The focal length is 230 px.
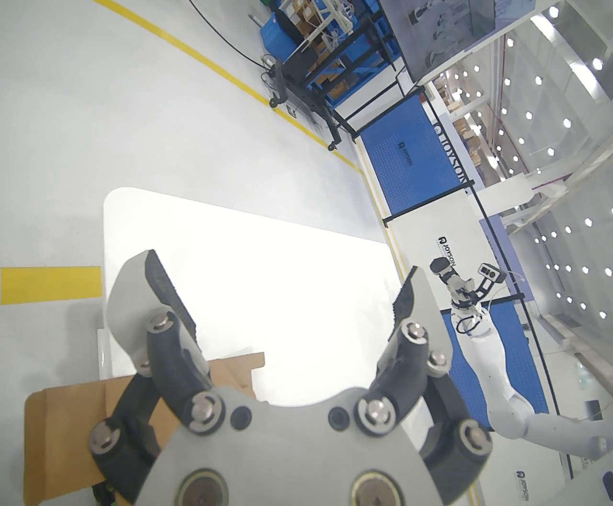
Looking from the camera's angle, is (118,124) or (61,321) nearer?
(61,321)

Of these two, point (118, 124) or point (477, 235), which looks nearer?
point (118, 124)

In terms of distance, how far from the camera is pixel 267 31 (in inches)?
91.22

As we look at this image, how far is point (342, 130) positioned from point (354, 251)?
11.182 ft

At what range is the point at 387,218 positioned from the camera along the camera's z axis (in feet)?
11.194

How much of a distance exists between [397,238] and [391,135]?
5.127 ft

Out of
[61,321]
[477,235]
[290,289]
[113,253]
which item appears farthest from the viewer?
[477,235]

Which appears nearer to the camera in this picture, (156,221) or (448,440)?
(448,440)

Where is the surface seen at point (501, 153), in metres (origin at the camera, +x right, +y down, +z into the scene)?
(4.303, -2.143, 4.432)

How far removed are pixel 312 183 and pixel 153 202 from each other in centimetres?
191.1

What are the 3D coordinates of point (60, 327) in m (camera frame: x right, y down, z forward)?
(-0.635, 0.192, 0.584)

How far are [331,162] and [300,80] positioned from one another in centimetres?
85.1

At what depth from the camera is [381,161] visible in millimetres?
3508

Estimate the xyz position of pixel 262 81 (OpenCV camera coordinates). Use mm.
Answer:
(-272, -1588, 2016)

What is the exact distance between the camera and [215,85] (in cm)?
146.9

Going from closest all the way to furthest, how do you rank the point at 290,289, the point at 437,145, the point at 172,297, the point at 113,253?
the point at 172,297, the point at 113,253, the point at 290,289, the point at 437,145

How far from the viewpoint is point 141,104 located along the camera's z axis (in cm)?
101.1

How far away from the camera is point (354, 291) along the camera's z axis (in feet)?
2.032

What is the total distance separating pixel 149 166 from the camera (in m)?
0.949

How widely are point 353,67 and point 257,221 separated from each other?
258.1 cm

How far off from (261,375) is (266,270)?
0.158 meters

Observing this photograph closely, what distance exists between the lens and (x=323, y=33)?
2090mm

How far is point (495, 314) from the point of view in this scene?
252.0cm
